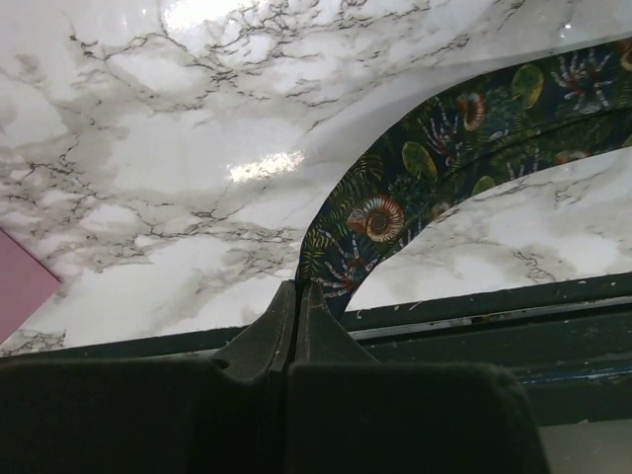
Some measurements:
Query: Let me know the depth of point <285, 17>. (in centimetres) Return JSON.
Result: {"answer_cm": 20.3}
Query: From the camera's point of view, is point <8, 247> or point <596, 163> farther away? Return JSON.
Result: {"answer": "point <8, 247>"}
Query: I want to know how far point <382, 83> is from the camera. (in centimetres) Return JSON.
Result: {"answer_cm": 21.7}
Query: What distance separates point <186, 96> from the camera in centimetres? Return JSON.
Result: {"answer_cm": 22.7}
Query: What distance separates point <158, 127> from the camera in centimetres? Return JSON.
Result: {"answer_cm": 23.8}
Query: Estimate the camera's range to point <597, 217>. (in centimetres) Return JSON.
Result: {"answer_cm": 25.0}
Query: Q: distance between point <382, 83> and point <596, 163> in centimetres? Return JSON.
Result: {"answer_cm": 14.0}
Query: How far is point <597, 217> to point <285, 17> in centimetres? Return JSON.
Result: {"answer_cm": 23.0}
